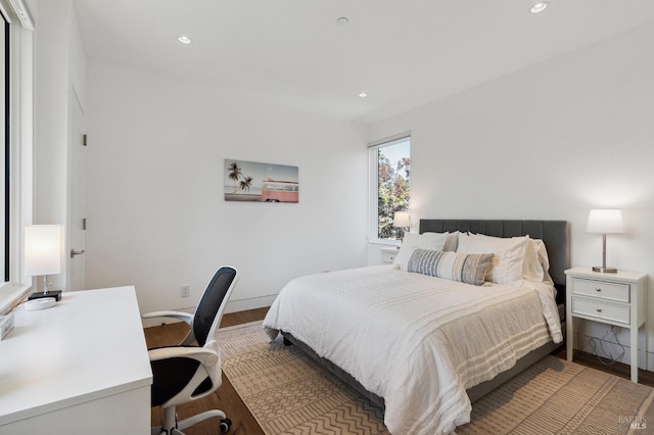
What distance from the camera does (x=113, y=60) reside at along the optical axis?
3049 mm

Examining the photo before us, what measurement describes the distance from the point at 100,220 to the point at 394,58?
3.29 metres

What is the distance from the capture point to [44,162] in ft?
6.62

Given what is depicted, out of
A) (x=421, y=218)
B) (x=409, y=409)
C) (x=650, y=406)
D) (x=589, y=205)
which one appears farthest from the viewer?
(x=421, y=218)

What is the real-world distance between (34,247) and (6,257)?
1.14ft

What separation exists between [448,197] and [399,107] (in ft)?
4.71

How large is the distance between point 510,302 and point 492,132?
2041mm

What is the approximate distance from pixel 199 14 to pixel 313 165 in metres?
2.45

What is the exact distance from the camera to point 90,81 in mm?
3018

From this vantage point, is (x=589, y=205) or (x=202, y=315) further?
(x=589, y=205)

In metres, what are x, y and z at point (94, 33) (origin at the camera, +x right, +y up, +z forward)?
(-1.94, 1.54, 2.59)

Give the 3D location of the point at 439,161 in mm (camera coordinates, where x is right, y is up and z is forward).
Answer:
(1438, 709, 3943)

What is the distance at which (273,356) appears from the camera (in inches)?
105

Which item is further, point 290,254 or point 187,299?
point 290,254

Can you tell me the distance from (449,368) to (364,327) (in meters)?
0.53

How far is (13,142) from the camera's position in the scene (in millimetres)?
1828

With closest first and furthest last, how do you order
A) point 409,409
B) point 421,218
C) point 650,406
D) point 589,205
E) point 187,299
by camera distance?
1. point 409,409
2. point 650,406
3. point 589,205
4. point 187,299
5. point 421,218

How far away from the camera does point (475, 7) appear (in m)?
2.22

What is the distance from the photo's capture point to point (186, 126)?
3521 mm

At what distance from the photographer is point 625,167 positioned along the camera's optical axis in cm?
255

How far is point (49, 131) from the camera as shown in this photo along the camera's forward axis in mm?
2031

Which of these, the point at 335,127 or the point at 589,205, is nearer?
the point at 589,205

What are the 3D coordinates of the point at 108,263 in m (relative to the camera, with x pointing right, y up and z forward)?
(-2.20, -0.47, 3.12)
